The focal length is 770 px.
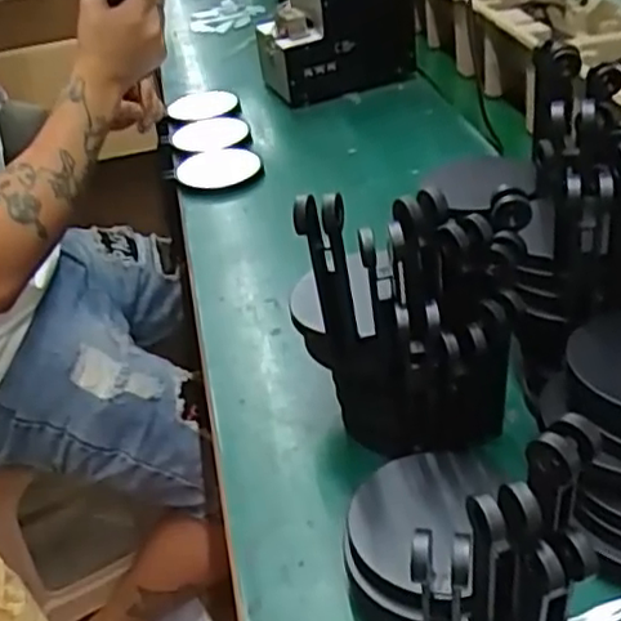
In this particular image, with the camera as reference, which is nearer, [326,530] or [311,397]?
[326,530]

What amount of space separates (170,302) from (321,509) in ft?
2.335

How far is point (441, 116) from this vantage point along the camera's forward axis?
3.090 ft

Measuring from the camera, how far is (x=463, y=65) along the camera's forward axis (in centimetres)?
107.5

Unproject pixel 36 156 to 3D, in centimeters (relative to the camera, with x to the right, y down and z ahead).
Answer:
(-26.8, -15.0, 74.6)

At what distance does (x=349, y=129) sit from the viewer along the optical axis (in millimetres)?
928

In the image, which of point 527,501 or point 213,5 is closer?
point 527,501

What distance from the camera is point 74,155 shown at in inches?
30.16

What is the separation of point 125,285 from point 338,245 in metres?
0.705

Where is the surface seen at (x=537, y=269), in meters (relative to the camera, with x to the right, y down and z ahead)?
(0.143, -0.025, 0.500)

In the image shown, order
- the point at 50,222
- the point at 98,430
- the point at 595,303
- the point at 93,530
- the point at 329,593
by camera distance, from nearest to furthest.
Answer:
the point at 329,593 < the point at 595,303 < the point at 50,222 < the point at 98,430 < the point at 93,530

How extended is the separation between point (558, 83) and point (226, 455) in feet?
1.235

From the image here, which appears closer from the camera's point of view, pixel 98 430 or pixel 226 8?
pixel 98 430

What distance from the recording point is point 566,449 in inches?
12.53

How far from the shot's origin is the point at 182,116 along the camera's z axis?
3.374ft

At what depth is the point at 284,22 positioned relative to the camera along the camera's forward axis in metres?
0.996

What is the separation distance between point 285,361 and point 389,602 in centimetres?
25.4

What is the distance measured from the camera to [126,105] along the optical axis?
2.974 feet

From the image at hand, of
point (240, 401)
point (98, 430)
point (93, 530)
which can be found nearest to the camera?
point (240, 401)

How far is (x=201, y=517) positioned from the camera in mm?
972

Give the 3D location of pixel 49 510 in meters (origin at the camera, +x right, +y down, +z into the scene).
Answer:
(-0.501, 0.385, 1.440)

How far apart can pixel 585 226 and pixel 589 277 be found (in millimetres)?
47

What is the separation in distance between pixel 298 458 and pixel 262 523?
6.2cm
